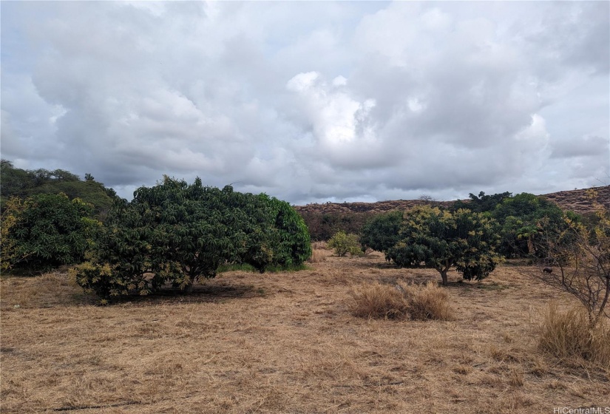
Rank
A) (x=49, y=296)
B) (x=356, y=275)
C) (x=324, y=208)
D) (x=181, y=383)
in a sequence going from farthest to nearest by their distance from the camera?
1. (x=324, y=208)
2. (x=356, y=275)
3. (x=49, y=296)
4. (x=181, y=383)

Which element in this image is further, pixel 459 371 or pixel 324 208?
pixel 324 208

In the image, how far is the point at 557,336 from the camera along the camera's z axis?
5.19 m

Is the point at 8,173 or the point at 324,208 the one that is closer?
the point at 8,173

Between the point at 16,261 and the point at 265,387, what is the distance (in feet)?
35.5

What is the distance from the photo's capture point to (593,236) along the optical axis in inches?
289

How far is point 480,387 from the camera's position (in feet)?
14.4

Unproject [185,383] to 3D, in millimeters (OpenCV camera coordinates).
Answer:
(-1342, 1988, 4523)

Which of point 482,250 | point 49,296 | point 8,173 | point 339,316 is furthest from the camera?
point 8,173

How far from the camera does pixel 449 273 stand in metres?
16.2

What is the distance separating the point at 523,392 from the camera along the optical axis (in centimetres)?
419

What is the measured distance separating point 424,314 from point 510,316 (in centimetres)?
184

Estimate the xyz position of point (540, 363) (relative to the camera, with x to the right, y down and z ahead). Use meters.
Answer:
(2.86, 1.89, 4.86)

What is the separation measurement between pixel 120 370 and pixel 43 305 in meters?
5.74

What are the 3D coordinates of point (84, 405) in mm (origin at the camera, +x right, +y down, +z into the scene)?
(-2203, 1985, 4012)

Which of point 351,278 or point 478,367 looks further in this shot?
point 351,278

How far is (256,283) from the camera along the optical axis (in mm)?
13398

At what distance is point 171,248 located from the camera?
370 inches

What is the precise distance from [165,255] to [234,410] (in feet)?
20.3

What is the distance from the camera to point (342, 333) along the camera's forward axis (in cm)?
678

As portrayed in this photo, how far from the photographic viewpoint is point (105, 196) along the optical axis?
3095 cm

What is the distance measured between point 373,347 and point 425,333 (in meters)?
1.27

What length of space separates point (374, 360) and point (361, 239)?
16790mm
